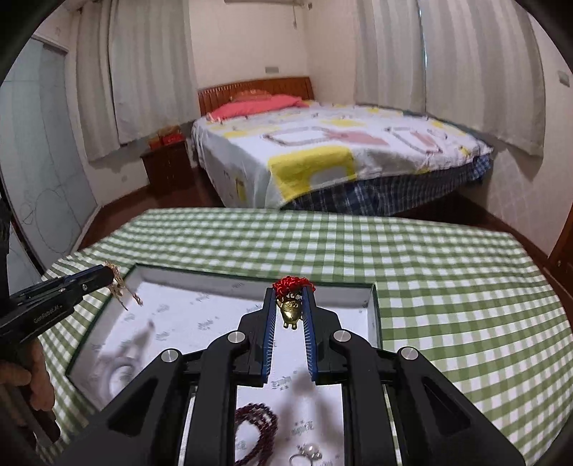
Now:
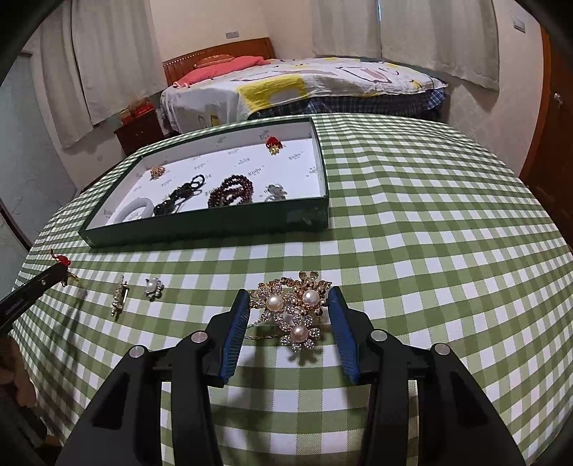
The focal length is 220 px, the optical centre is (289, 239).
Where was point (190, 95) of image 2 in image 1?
[219, 141]
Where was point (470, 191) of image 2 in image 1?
[522, 398]
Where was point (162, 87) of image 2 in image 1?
[195, 116]
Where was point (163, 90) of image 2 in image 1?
[195, 120]
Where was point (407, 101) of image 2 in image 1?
[455, 173]
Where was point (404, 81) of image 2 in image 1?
[453, 149]
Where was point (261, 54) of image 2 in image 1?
[300, 94]
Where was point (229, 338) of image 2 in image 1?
on the gripper
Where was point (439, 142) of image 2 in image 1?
[511, 297]
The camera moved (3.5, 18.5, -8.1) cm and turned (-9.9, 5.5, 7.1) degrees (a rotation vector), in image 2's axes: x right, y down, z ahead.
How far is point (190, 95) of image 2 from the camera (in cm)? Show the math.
In image 1: (219, 141)
Lens distortion: too large to triangulate
Depth ≈ 82.9 cm
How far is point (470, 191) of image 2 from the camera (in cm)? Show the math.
In image 1: (522, 398)
Lens distortion: too large to triangulate
Depth ≈ 20.4 cm
